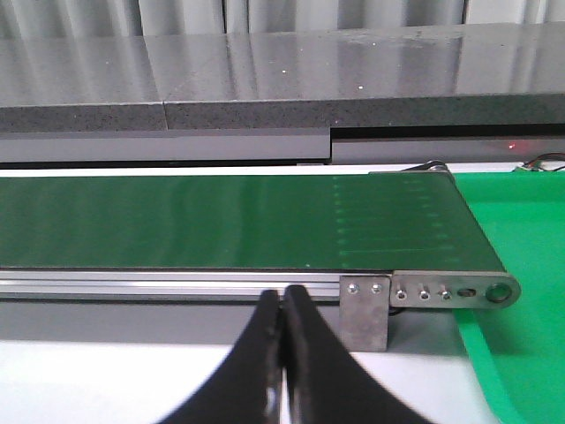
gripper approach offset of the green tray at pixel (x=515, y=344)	16.3 cm
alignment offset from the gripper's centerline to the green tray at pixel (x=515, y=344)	16.5 cm to the right / 13.6 cm down
